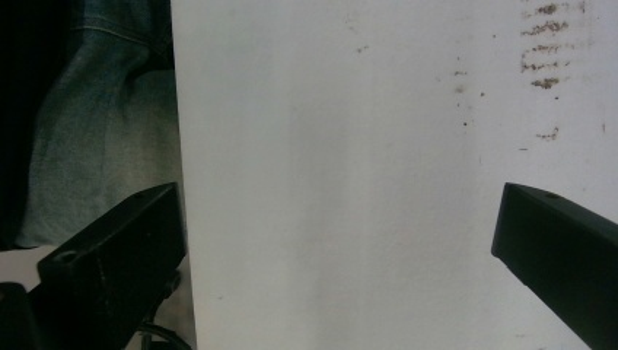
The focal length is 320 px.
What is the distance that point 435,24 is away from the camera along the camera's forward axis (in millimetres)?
200

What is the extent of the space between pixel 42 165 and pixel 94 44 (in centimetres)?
12.2

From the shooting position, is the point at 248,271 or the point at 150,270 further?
the point at 248,271

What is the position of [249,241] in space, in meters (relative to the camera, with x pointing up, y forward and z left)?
(-0.045, 0.214, 0.040)

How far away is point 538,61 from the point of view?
19.9 centimetres

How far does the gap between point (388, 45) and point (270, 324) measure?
20.2 centimetres

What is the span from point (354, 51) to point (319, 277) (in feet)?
0.494

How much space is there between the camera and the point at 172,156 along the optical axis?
297 mm

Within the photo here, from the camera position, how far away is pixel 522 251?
8.6 cm

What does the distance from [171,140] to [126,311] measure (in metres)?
0.254

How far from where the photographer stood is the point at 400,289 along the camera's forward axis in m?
0.214

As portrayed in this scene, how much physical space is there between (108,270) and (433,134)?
19.2 cm

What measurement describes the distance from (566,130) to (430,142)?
87 millimetres

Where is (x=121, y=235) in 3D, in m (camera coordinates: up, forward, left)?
(-0.013, 0.066, 0.039)

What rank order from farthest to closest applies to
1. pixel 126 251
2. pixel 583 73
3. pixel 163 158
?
pixel 163 158 → pixel 583 73 → pixel 126 251

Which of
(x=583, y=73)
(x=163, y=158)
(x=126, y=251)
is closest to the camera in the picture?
(x=126, y=251)

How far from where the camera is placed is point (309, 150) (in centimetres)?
20.8

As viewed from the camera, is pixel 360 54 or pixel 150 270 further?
pixel 360 54

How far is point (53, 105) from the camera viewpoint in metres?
0.285

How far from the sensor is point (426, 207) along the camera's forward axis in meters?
0.209

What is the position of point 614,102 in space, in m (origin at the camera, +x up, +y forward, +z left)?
(0.045, 0.200, -0.194)

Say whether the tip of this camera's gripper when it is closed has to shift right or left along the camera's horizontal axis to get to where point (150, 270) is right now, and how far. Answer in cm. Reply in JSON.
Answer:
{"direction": "left", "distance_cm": 4.7}

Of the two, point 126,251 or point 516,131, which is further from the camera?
point 516,131

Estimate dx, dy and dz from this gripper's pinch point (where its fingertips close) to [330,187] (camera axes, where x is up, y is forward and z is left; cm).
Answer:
(-0.2, 9.7, -0.5)

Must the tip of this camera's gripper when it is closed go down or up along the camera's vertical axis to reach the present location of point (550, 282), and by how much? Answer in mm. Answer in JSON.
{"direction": "down", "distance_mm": 20}

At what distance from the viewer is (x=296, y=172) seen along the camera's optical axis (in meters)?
0.210

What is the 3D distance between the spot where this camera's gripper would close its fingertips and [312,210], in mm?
100
